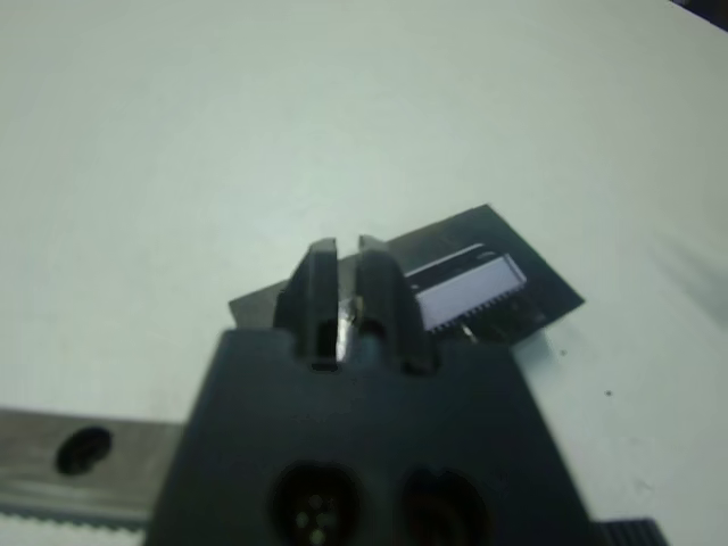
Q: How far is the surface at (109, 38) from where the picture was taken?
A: 9.8 in
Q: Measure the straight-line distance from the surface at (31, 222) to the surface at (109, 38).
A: 7.6 in
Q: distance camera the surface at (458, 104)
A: 9.5 in
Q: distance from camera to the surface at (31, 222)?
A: 5.7 in
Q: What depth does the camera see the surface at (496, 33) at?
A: 13.1 in
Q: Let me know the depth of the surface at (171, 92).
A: 8.4 in
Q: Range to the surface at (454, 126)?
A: 8.8 in
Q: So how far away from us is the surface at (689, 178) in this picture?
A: 8.5 in
